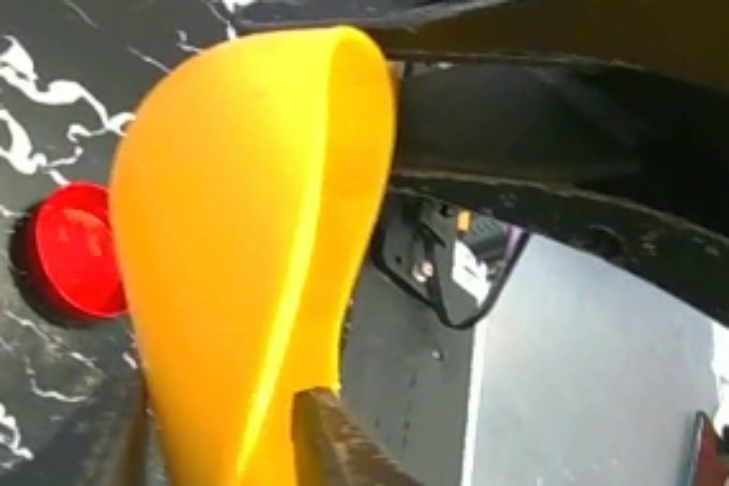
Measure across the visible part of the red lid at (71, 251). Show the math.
Physical span ≈ 6.1 cm
Opposite edges: (61, 187), (83, 316)
Span in the image = √((83 − 61)² + (316 − 187)²) = 131 px
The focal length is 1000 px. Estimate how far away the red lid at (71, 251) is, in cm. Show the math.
Distance from the camera = focal length × physical span ÷ span in the image = 1000 × 6.1 ÷ 131 = 46.6 cm
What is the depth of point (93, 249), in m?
0.472
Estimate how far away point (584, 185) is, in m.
0.197
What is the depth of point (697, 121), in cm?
19.6
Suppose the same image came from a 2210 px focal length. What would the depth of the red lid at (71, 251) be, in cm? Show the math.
Distance from the camera = focal length × physical span ÷ span in the image = 2210 × 6.1 ÷ 131 = 102.9 cm
